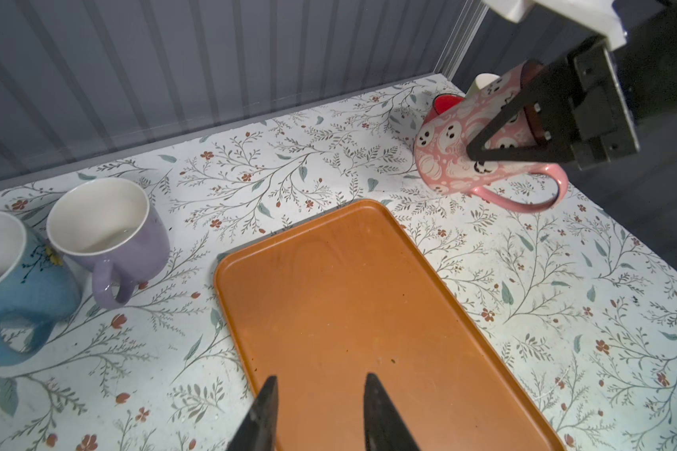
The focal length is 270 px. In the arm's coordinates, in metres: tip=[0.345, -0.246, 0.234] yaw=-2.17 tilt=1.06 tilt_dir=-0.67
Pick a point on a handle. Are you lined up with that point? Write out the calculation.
Handle: pixel (102, 269)
Spot straight below the gripper: (293, 416)
Offset right in the image ≈ -0.185 m
Offset up in the image ≈ 0.107 m
Image right, in the arm's axes = (cos(yaw), sin(yaw)) = (cos(-2.17), sin(-2.17)) = (-0.564, -0.826)
Image up, in the arm's axes = (-sin(yaw), cos(yaw)) = (0.826, -0.564)
Move = offset right * image right + offset up * image up = -0.185 * (-0.564, -0.826) + 0.107 * (0.826, -0.564) = (0.193, 0.092) m
Goal = tip + move = (0.345, -0.246) + (0.193, 0.092) = (0.538, -0.154) m
Length of the move = sqrt(0.193^2 + 0.092^2) = 0.214 m
Lined up (within 0.02 m)? 0.214 >= 0.02, so no
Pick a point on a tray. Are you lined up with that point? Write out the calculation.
Tray: pixel (339, 307)
Spot straight below the gripper: (293, 416)
Offset right in the image ≈ 0.053 m
Offset up in the image ≈ 0.108 m
Image right, in the arm's axes = (cos(yaw), sin(yaw)) = (cos(-2.17), sin(-2.17)) = (-0.564, -0.826)
Image up, in the arm's axes = (-sin(yaw), cos(yaw)) = (0.826, -0.564)
Move = offset right * image right + offset up * image up = 0.053 * (-0.564, -0.826) + 0.108 * (0.826, -0.564) = (0.059, -0.105) m
Goal = tip + move = (0.345, -0.246) + (0.059, -0.105) = (0.404, -0.351) m
Length of the move = sqrt(0.059^2 + (-0.105)^2) = 0.120 m
Lined up (within 0.02 m)? 0.120 >= 0.02, so no
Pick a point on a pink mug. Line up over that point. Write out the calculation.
Pink mug: pixel (448, 170)
Spot straight below the gripper: (293, 416)
Offset right in the image ≈ 0.149 m
Offset up in the image ≈ 0.202 m
Image right, in the arm's axes = (cos(yaw), sin(yaw)) = (cos(-2.17), sin(-2.17)) = (-0.564, -0.826)
Image up, in the arm's axes = (-sin(yaw), cos(yaw)) = (0.826, -0.564)
Move = offset right * image right + offset up * image up = 0.149 * (-0.564, -0.826) + 0.202 * (0.826, -0.564) = (0.083, -0.237) m
Goal = tip + move = (0.345, -0.246) + (0.083, -0.237) = (0.428, -0.483) m
Length of the move = sqrt(0.083^2 + (-0.237)^2) = 0.251 m
Lined up before the move (within 0.02 m)? 0.251 >= 0.02, so no
